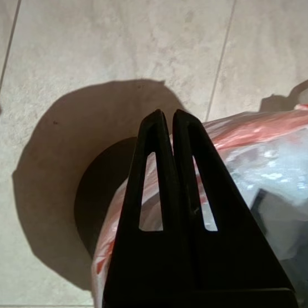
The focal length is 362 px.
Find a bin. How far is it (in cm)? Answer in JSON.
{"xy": [93, 201], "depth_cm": 49.6}
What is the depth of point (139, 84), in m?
0.52
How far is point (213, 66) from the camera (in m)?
0.56
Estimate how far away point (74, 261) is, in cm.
50.9
